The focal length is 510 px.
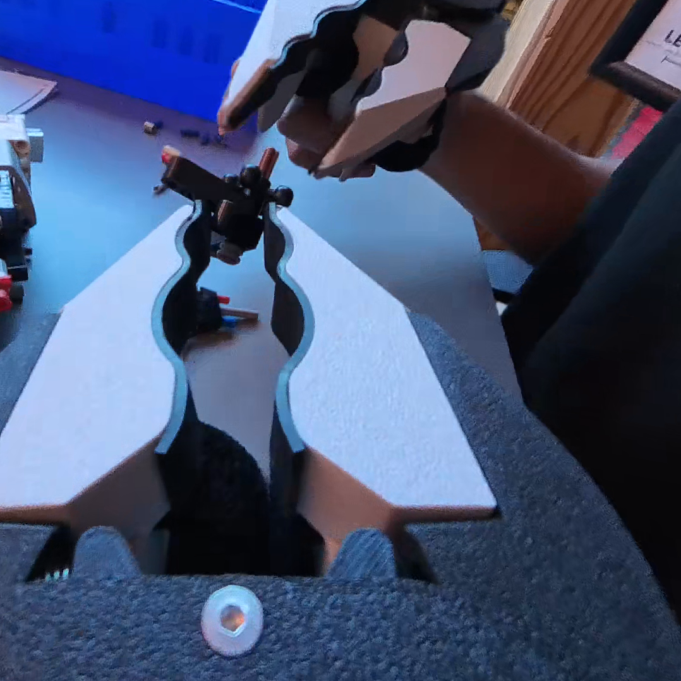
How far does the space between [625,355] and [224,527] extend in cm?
19.5

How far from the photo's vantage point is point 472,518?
2.82 inches

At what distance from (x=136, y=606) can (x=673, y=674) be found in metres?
0.05

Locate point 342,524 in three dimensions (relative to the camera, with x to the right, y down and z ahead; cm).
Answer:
(-0.1, 2.4, 7.6)

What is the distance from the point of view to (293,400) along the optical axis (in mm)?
80

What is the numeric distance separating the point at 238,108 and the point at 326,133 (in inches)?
3.90

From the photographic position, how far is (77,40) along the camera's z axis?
37.5cm

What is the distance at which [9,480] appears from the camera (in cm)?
6.2

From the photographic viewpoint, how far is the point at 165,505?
73 millimetres

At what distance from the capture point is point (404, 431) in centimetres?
8.0

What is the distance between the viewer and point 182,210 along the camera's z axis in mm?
121

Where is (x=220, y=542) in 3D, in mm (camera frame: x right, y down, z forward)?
(-44, 68, 182)

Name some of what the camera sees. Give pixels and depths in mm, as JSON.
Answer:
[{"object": "small dark sub-assembly", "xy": [235, 202], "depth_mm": 137}, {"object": "blue bin", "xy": [107, 21], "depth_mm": 364}]

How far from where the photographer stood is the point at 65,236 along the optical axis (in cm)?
25.6
